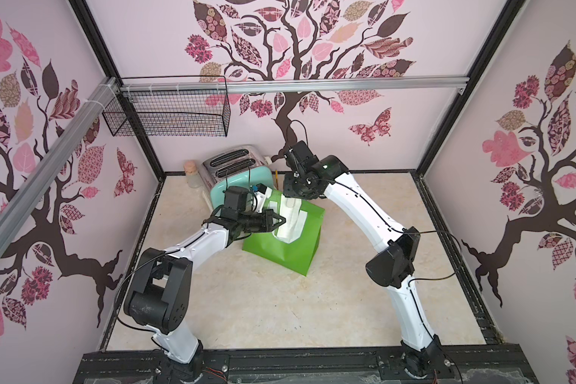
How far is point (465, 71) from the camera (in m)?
0.937
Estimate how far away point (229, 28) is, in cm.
82.0
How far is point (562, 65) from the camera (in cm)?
65.3
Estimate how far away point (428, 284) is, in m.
0.915
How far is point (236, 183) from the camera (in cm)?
96.1
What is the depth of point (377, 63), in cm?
91.5
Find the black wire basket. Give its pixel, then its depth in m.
(128, 113), 0.978 m
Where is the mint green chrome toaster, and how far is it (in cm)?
(245, 165), 100.4 cm
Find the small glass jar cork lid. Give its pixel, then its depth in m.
(191, 167), 1.105 m
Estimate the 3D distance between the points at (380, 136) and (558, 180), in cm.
60.2
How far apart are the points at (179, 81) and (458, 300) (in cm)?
116.1
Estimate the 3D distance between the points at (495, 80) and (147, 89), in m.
1.128
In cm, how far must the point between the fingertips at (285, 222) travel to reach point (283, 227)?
1.9
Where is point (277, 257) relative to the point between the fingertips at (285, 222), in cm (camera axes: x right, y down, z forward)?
-2.3, 11.7, 1.7
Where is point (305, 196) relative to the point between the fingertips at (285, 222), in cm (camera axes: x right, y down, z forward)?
5.6, -8.2, -9.3
